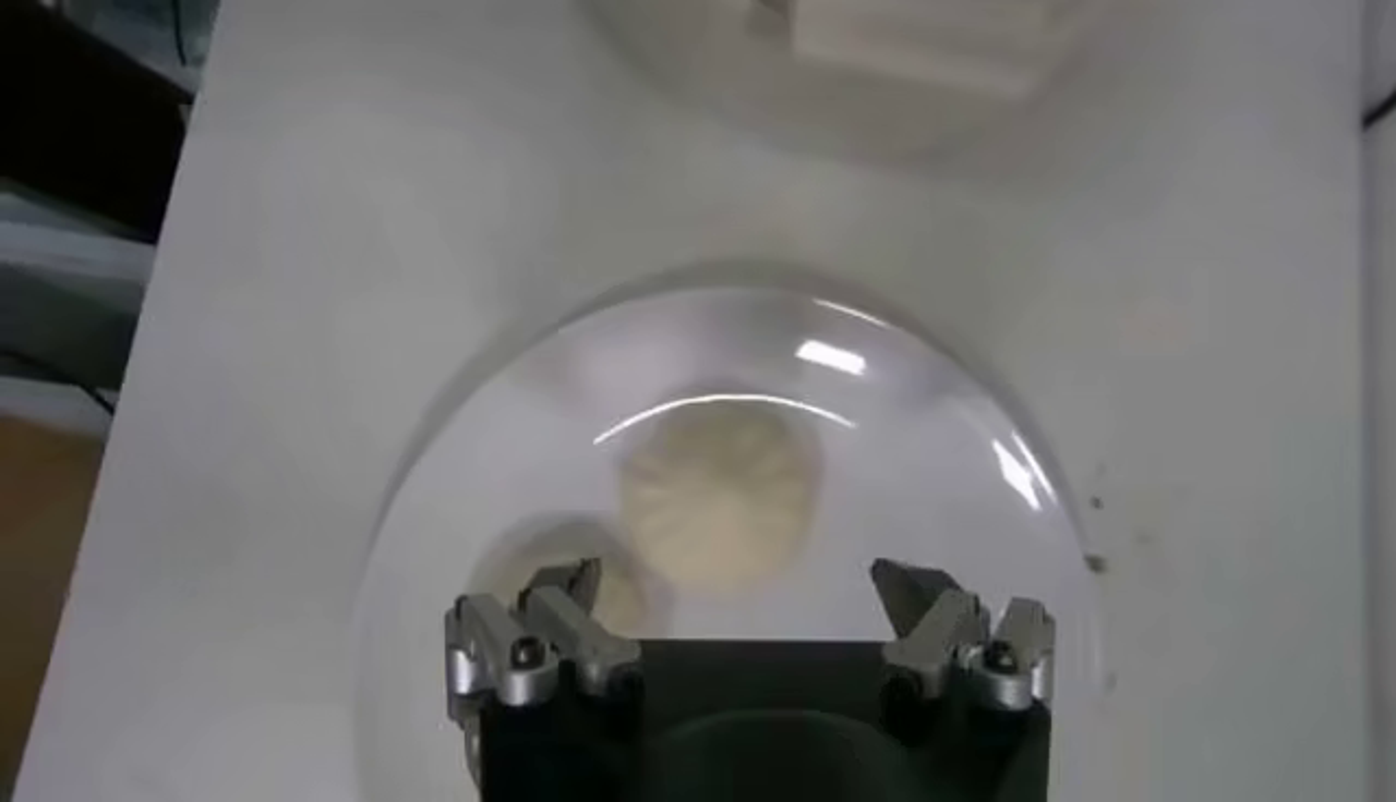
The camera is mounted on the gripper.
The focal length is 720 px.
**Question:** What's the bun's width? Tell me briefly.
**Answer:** Maybe 8.5 centimetres.

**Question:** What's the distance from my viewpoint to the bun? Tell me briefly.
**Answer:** Around 30.7 centimetres.

